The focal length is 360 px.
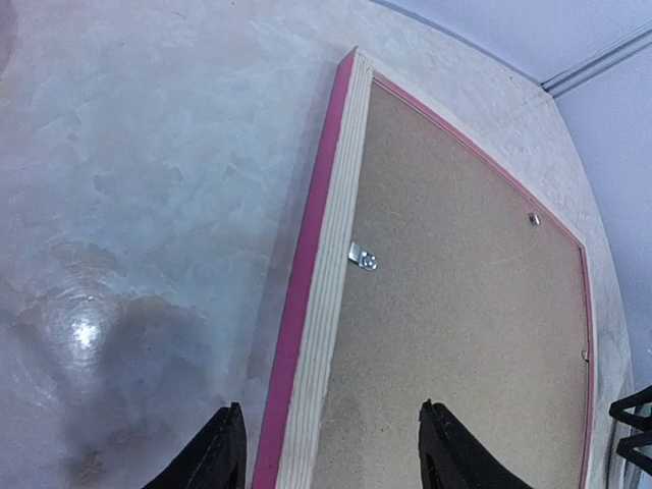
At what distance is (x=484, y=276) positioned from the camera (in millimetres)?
206

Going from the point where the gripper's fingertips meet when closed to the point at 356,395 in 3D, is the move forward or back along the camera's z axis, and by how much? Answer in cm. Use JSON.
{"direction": "forward", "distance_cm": 4.1}

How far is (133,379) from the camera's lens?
10.4 cm

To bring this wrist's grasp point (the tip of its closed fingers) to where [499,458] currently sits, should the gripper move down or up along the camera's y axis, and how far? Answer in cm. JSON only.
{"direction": "down", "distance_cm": 7.8}

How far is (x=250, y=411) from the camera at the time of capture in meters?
0.123

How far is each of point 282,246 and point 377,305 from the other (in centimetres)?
4.8

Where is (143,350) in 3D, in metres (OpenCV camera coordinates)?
(-0.063, 0.036, 0.109)

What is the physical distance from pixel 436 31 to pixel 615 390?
1.692 feet

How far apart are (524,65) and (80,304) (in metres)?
0.626

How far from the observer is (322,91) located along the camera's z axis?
0.624 ft

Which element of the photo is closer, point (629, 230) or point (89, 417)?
point (89, 417)

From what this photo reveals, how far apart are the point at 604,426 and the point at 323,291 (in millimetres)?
445

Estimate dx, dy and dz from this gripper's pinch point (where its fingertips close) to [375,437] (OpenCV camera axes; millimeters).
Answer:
(19, 29, 40)

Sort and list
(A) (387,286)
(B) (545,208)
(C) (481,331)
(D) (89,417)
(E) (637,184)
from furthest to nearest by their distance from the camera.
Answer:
(E) (637,184) → (B) (545,208) → (C) (481,331) → (A) (387,286) → (D) (89,417)

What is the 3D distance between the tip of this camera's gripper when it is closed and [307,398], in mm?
27

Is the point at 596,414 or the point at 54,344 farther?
the point at 596,414

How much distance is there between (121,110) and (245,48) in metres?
0.078

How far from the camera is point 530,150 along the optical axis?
0.348m

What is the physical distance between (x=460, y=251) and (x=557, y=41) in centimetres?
47.1

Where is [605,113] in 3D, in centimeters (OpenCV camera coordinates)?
(52.6, -24.8, 50.4)

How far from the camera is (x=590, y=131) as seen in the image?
0.538 meters

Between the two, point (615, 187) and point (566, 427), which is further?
point (615, 187)

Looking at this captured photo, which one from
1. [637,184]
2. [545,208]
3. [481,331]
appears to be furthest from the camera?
[637,184]

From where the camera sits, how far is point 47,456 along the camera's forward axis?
7.8 cm

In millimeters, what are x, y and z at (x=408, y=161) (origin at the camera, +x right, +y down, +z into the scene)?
(46, -47, 195)

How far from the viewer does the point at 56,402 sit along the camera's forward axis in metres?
0.087

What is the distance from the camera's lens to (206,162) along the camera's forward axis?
141mm
